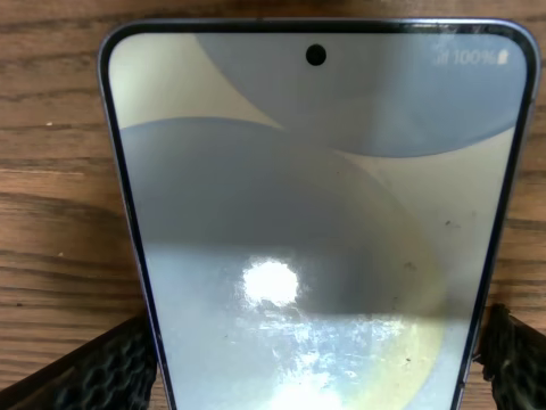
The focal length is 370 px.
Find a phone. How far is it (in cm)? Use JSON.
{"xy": [316, 136], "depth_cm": 6.8}
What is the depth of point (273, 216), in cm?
7.4
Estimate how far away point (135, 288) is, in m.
0.090
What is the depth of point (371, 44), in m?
0.061
